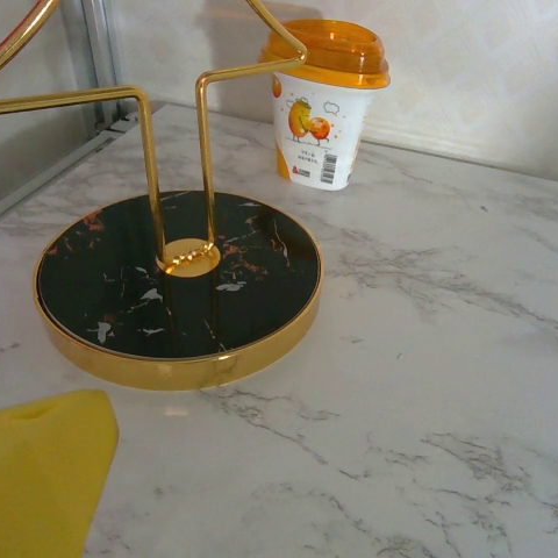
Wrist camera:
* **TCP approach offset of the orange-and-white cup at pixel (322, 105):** 27.7 cm
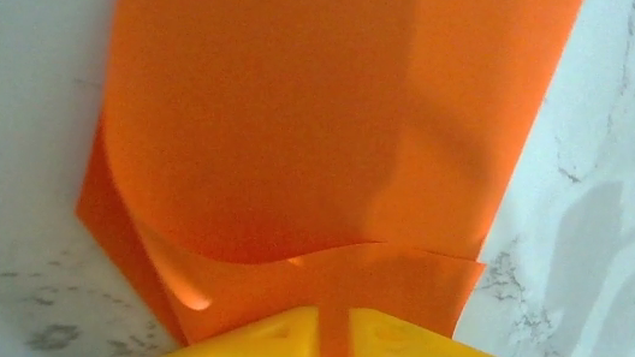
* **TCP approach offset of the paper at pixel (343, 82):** 0.8 cm
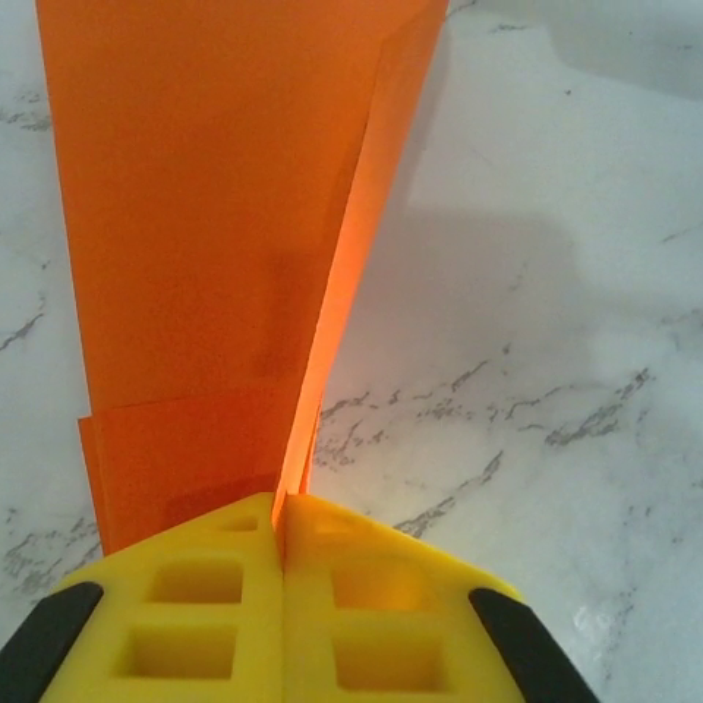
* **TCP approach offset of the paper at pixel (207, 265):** 3.3 cm
